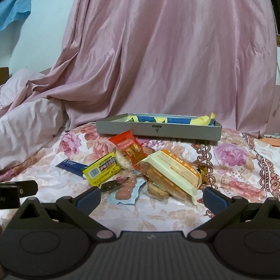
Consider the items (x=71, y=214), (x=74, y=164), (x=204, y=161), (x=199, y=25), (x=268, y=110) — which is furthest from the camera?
(x=268, y=110)

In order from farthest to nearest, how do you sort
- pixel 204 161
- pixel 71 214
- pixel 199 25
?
pixel 199 25
pixel 204 161
pixel 71 214

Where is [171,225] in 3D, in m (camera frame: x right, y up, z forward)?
(0.051, -0.140, 0.233)

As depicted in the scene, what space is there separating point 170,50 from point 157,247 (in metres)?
0.751

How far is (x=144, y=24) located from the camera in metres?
0.596

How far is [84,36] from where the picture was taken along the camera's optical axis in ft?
1.960

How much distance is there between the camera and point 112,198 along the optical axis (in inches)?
12.24

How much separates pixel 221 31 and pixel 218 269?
800 millimetres

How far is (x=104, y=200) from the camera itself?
30.5 cm

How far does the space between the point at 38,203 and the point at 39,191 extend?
1.002 ft

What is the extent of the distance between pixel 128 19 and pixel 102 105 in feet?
1.343

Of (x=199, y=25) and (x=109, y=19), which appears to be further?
(x=109, y=19)

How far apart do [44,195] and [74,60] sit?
1.987ft

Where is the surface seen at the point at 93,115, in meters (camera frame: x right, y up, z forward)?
(-0.204, 0.109, 0.673)

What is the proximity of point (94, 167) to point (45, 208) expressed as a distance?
0.939ft

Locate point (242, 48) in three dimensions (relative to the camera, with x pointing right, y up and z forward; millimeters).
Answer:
(488, 464, 573)

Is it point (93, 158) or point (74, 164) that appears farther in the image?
point (93, 158)

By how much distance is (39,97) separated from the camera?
500 millimetres

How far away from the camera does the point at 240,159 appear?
1.094 ft

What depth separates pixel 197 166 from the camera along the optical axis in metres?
0.388

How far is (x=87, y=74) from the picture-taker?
0.643m

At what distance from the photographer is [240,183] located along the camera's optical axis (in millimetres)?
293
